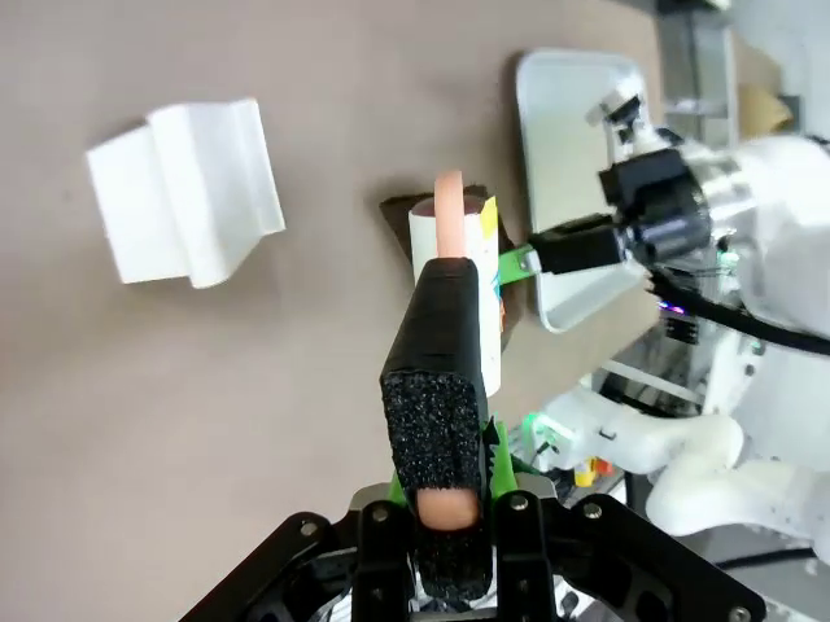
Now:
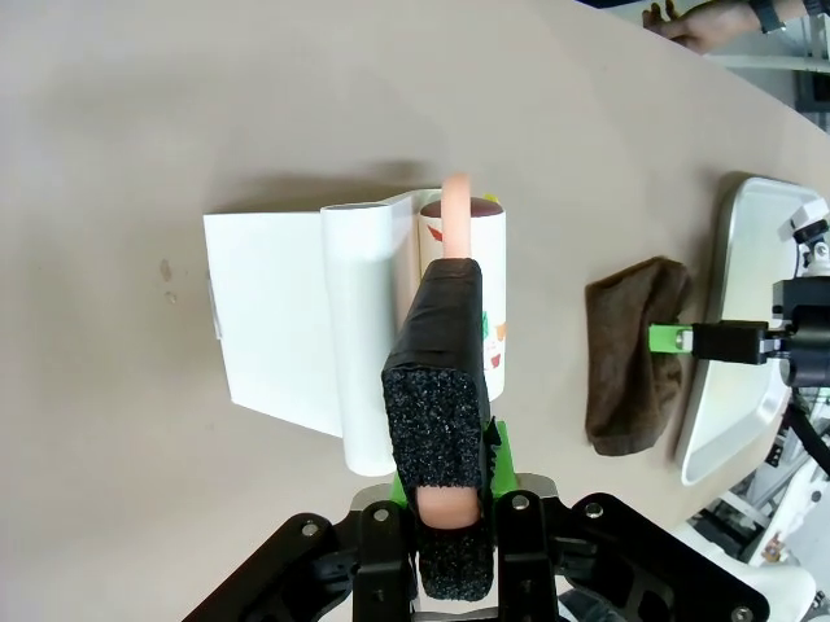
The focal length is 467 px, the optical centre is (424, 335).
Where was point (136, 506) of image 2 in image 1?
[68, 394]
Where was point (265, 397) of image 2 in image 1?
[142, 268]
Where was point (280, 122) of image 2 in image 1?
[128, 83]
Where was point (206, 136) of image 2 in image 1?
[81, 103]
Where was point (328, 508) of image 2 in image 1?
[215, 371]
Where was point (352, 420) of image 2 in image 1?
[188, 243]
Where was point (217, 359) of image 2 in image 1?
[108, 255]
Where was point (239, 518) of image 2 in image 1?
[147, 391]
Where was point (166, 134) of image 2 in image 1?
[56, 107]
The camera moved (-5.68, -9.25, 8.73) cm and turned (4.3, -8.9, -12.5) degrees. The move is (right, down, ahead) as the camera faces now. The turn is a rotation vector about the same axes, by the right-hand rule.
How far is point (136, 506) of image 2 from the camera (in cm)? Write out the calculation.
Match in image 1: (68, 394)
Lens distortion: too large to triangulate
Estimated depth ≈ 23.9 cm
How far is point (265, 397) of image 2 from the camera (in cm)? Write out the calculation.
Match in image 1: (142, 268)
Lens distortion: too large to triangulate
Estimated depth ≈ 22.7 cm
